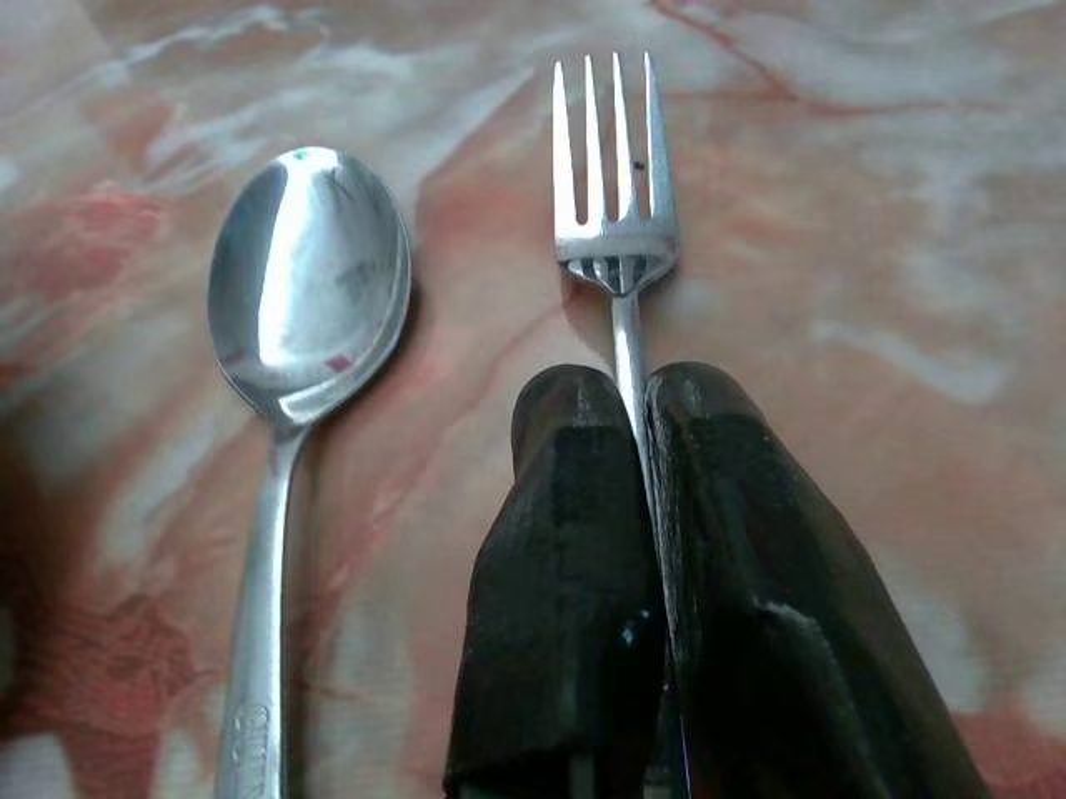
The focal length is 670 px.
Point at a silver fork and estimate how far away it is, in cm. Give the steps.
Location: (623, 253)
Endpoints: (568, 269), (672, 266)
Apparent size = sqrt((672 - 568)**2 + (269 - 266)**2) = 104 px
Physical size ~ 2.0 cm
Depth = focal length * physical size / apparent size = 670 * 2.0 / 104 = 12.9 cm
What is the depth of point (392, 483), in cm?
11.6
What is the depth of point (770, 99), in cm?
16.6
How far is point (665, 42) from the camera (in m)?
0.187
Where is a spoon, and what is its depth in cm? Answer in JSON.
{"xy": [308, 292], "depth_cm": 12.5}
